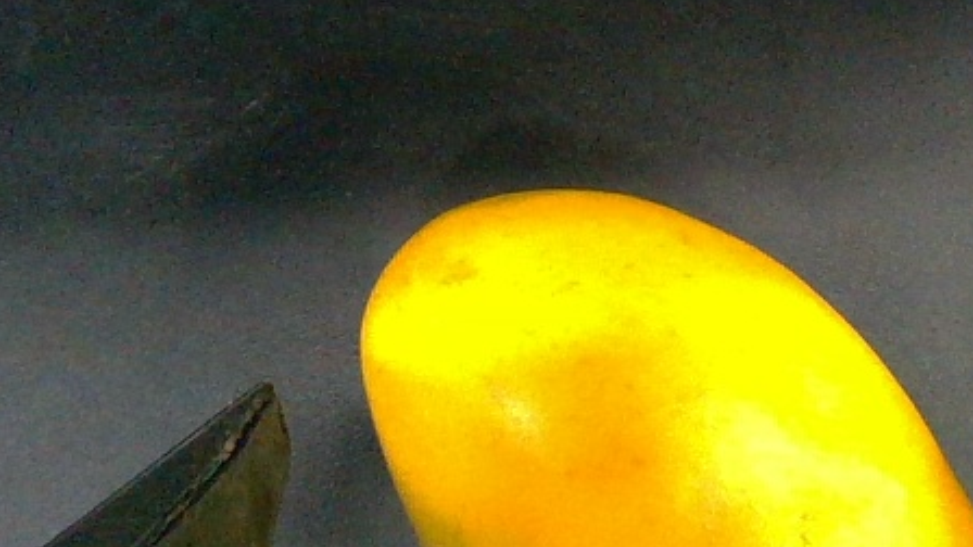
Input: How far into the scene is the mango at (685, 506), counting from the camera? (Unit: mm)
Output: Approximately 80 mm.
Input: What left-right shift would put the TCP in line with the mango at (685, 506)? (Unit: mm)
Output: Right by 5 mm.
